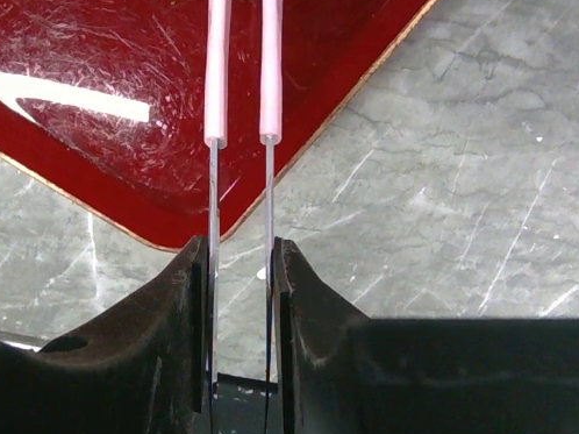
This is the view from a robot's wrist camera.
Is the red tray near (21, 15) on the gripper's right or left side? Should be left.
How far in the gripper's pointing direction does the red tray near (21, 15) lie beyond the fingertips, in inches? Looks like 3.6 in.
